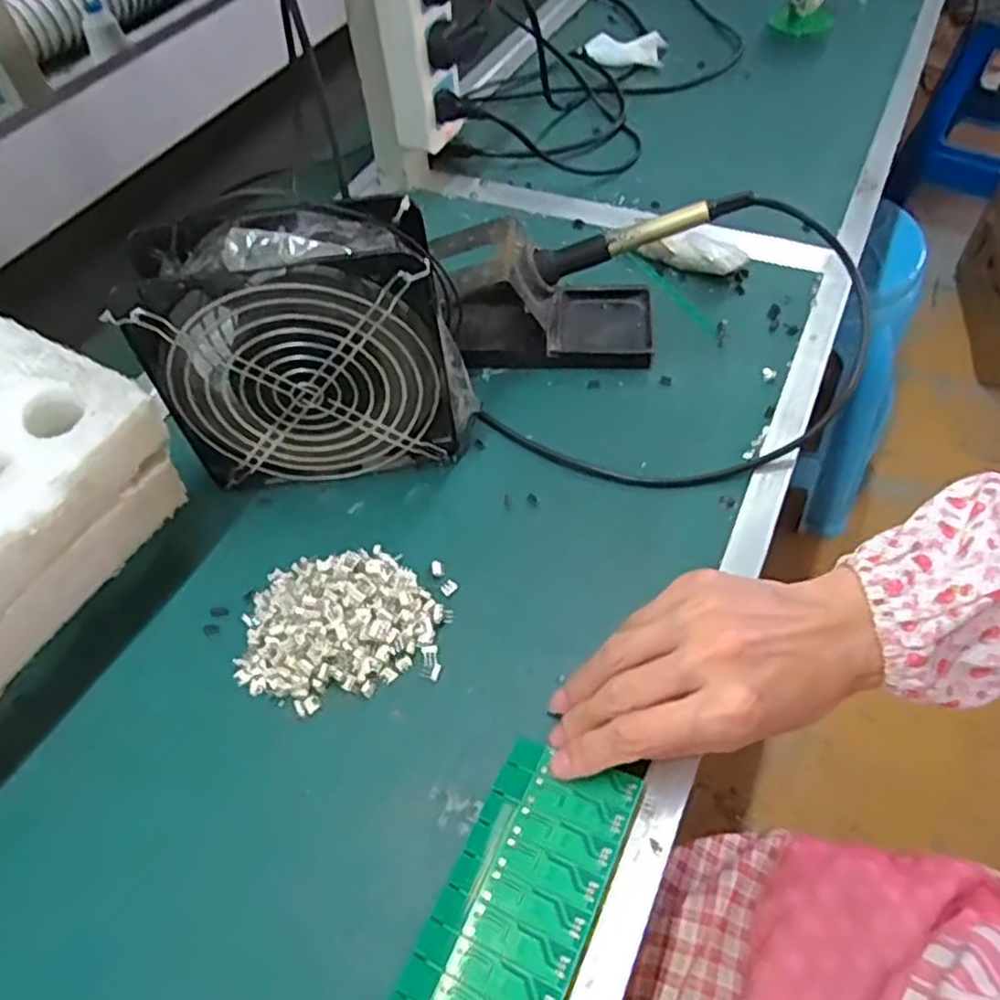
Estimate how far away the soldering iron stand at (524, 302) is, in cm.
48.2
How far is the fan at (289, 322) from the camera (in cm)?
39.9
